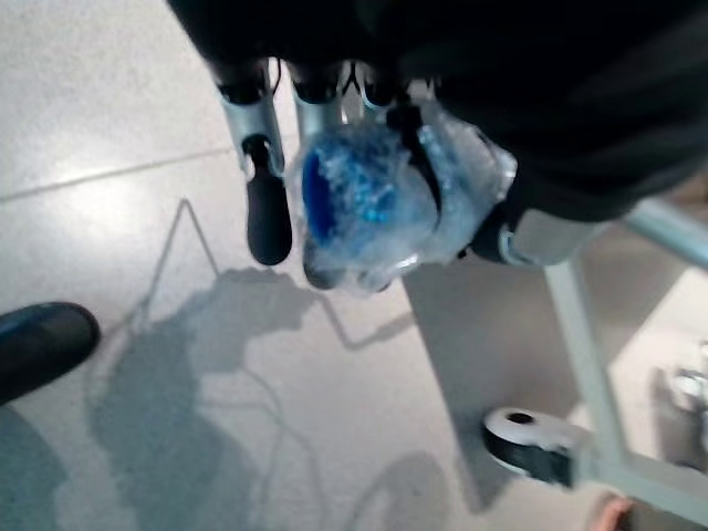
Operator: What is the direct line distance between pixel [230, 257] and pixel [559, 230]?
A: 88.7 cm
B: 40.6 cm
Robot: B
Operator: Which one is less deep in the scene, pixel [559, 230] or pixel [260, 345]?
A: pixel [260, 345]
B: pixel [559, 230]
Robot: B
Operator: Between pixel [461, 427] and pixel [230, 257], which is nearer the lens?
A: pixel [230, 257]
B: pixel [461, 427]
Robot: A
Operator: Which has the lower depth value, pixel [448, 465] or pixel [30, 232]?
A: pixel [30, 232]
B: pixel [448, 465]
Robot: A
Operator: Camera-to-pixel [397, 314] range?
A: 26.7 cm
B: 54.3 cm
C: 13.1 cm
Robot: B
